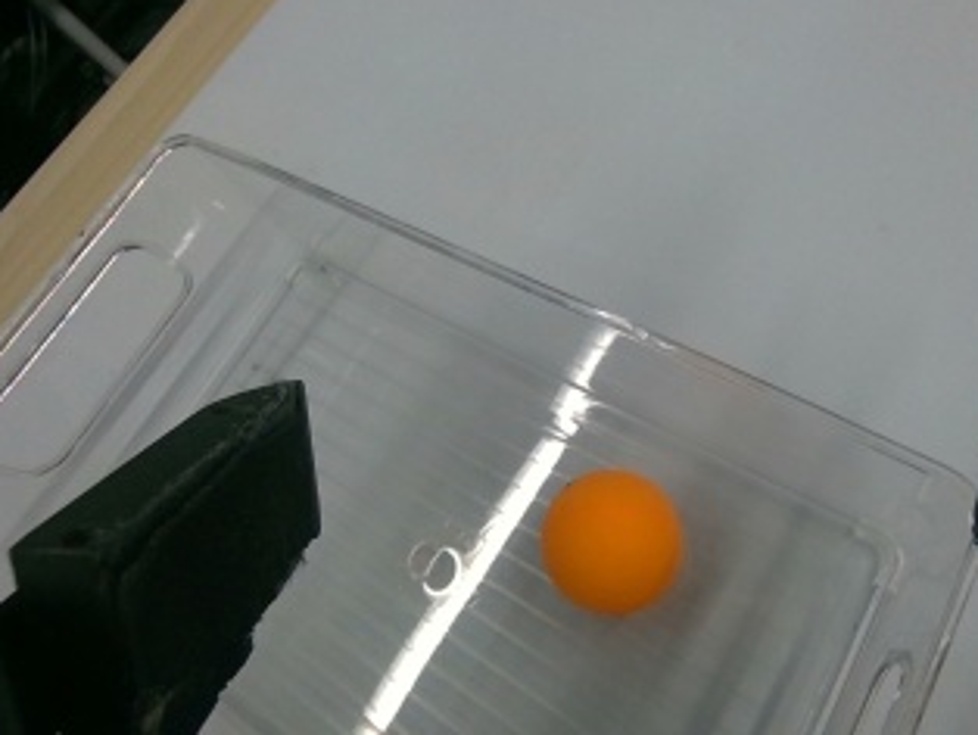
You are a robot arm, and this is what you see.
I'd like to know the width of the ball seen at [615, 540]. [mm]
40 mm.
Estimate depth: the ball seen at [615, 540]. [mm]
181 mm.
